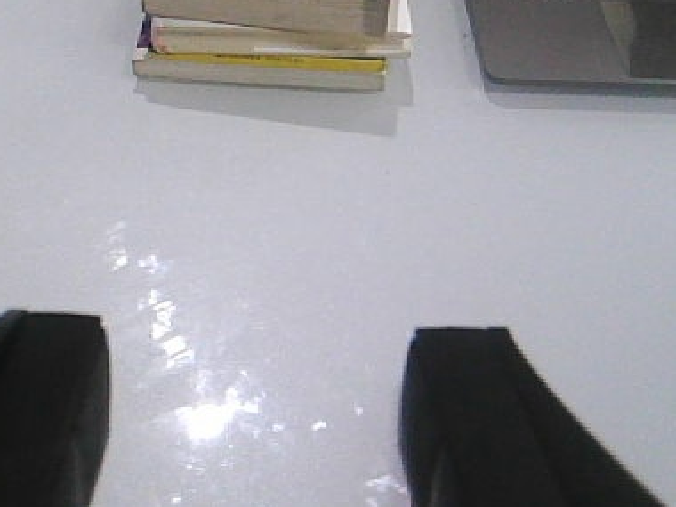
How far away does pixel (500, 0) sit from the point where this was shot?
A) 45.8 inches B) 23.0 inches
Answer: B
Give an estimate of the distance between pixel (529, 411) and pixel (500, 0).
A) 14.1 inches B) 20.8 inches
Answer: B
How do pixel (392, 319) and pixel (88, 385) compare, which is closer to the camera?
A) pixel (392, 319) B) pixel (88, 385)
Answer: B
Looking at this photo, what's the depth of pixel (529, 411)?
A) 3.9 inches B) 6.8 inches C) 1.3 inches D) 2.2 inches
Answer: A
is pixel (482, 40) closer than 34 inches to the camera
A) Yes B) No
Answer: A
what is distance of pixel (490, 136) to the camera
A) 9.8 inches B) 20.0 inches
Answer: B
So how far is pixel (392, 319) from pixel (490, 136)?
A) 10.2 inches B) 5.8 inches C) 17.8 inches D) 31.2 inches
Answer: B
Quick one: depth of pixel (237, 104)?
A) 20.2 inches B) 10.4 inches
Answer: A
